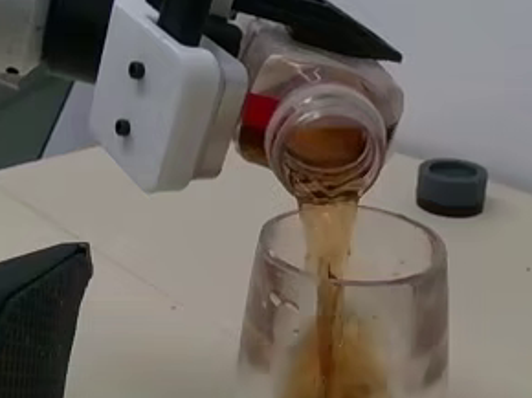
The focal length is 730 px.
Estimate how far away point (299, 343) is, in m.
0.224
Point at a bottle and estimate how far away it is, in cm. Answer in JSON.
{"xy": [320, 114], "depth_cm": 23.1}
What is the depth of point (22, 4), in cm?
25.3
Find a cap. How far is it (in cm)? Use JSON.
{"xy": [450, 184], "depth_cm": 66.0}
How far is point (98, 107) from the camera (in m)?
0.244
